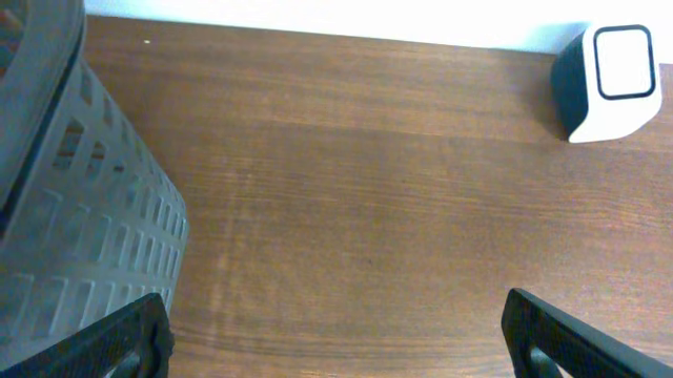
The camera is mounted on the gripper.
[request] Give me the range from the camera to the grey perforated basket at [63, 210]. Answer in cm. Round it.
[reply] 16 cm
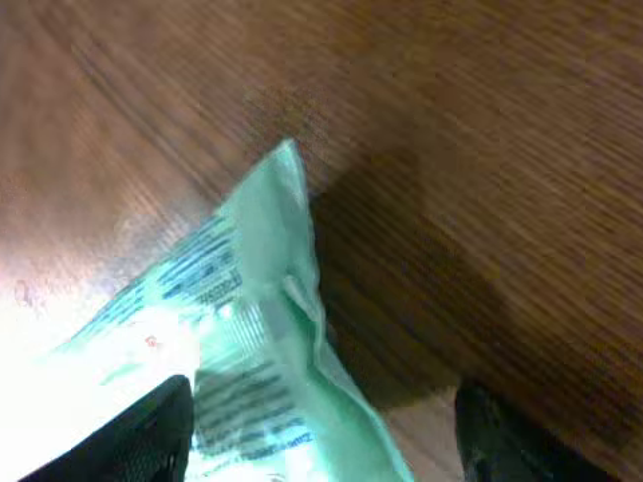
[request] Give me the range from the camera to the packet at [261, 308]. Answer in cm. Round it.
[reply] 9 cm
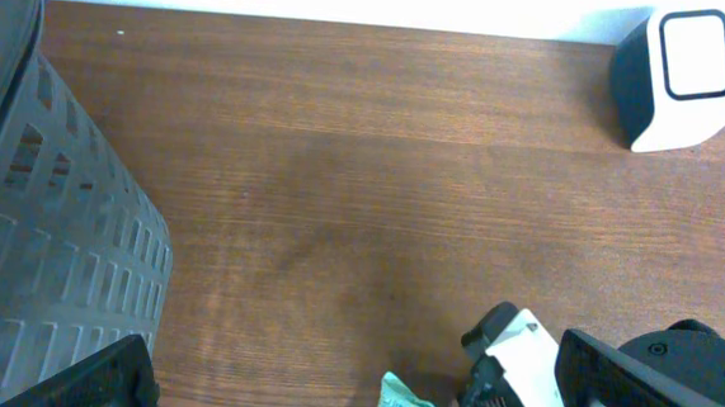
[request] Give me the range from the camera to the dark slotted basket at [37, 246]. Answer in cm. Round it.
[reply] 17 cm
